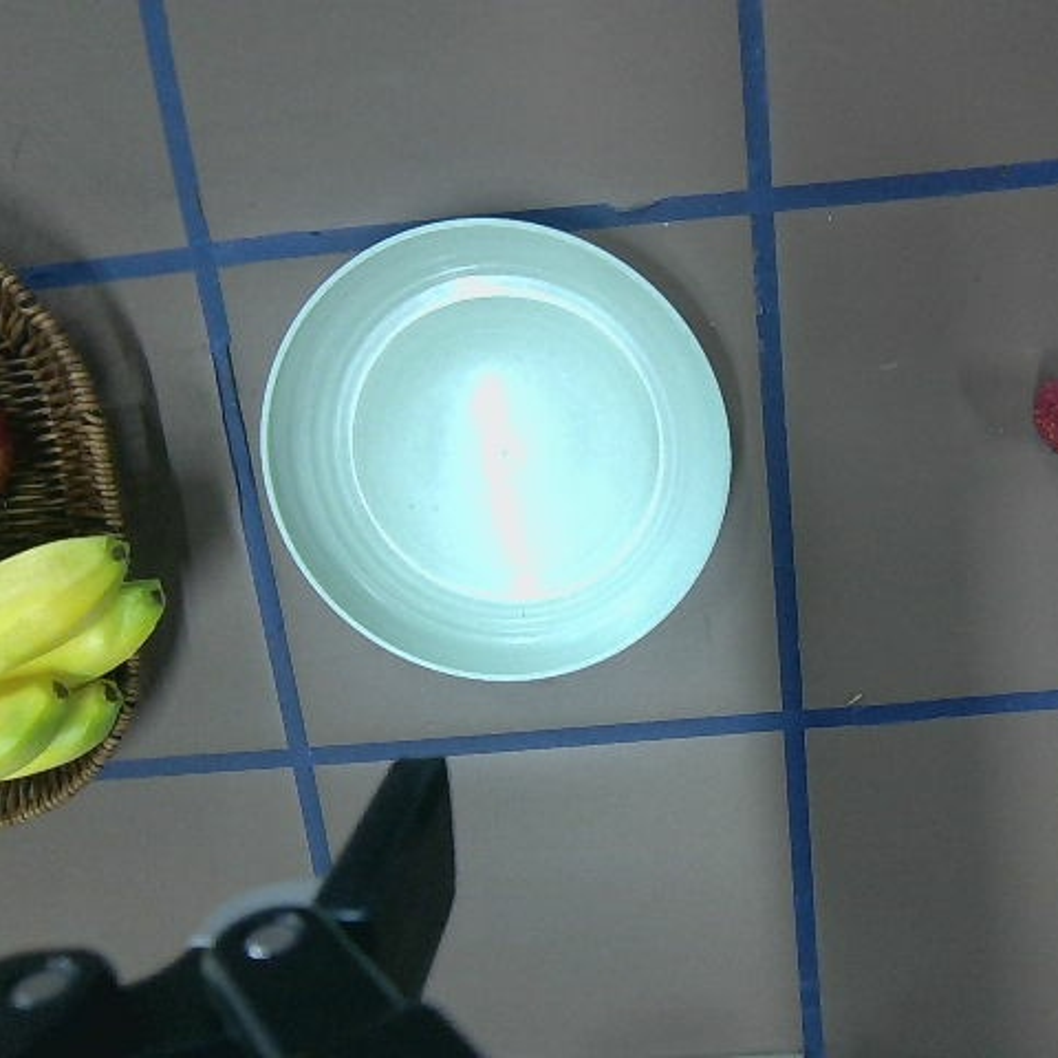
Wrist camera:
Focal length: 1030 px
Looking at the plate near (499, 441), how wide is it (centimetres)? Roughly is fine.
20

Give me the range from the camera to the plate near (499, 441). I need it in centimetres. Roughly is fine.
45

